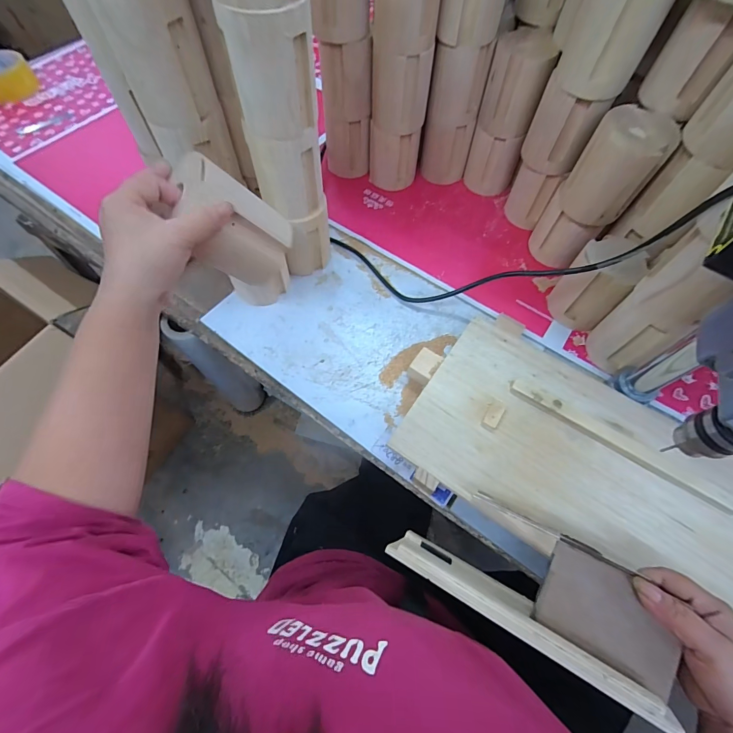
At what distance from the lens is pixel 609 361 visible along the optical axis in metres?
0.461

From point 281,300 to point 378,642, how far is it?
41.6cm

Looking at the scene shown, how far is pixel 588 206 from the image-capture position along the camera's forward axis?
1.466 feet

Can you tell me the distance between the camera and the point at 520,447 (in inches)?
15.77

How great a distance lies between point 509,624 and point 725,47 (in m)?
0.551

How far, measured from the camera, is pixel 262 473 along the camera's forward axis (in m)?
1.097

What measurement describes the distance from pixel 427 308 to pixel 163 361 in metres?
0.967

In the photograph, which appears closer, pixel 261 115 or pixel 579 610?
pixel 579 610

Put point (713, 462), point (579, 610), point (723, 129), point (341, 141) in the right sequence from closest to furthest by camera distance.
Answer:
point (579, 610) < point (723, 129) < point (713, 462) < point (341, 141)

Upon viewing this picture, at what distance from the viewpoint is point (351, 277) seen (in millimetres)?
543

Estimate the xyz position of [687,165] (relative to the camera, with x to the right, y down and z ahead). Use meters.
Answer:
(0.334, -0.210, 0.378)

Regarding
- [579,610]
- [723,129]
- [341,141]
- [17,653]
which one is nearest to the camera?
[17,653]

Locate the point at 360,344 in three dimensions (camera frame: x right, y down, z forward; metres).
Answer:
(-0.008, -0.030, 0.490)

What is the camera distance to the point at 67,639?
0.166m

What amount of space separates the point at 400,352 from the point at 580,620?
1.061 ft

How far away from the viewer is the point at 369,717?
172mm

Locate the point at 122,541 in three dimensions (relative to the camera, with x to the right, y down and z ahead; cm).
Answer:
(-16.3, 11.7, 24.3)

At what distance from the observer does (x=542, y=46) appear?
45.9 centimetres

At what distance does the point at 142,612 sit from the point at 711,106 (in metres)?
0.613

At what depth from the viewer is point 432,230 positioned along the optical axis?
586 mm

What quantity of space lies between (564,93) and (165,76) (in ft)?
1.413

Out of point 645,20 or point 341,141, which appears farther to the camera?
point 341,141
